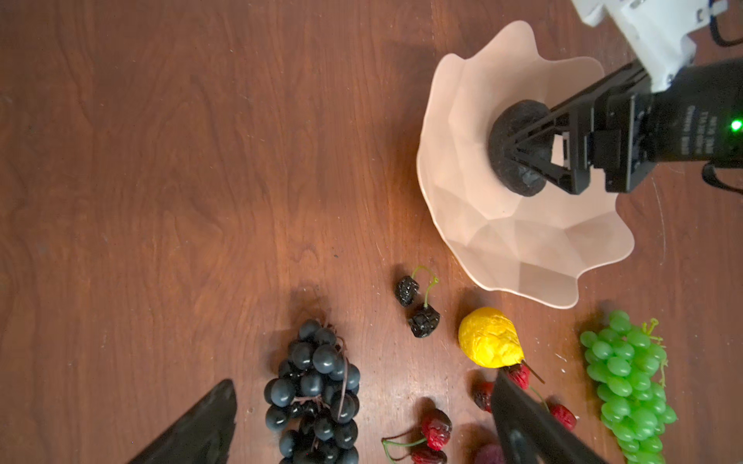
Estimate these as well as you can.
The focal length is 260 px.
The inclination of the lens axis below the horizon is 75°.
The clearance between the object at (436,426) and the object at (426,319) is 2.9 inches.
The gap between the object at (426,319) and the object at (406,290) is 0.4 inches.
